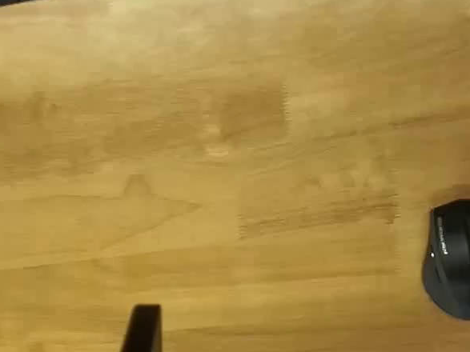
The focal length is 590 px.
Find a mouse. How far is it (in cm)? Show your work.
Location: (467, 258)
Opposite edges: (467, 199), (467, 320)
Span in pixels = 320 − 199 = 121 px
Physical span ≈ 10.0 cm
Distance from the camera = focal length × physical span ÷ span in pixels = 590 × 10.0 ÷ 121 = 48.8 cm
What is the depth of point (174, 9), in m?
0.481
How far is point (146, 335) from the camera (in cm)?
13.7
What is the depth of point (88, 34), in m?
0.496
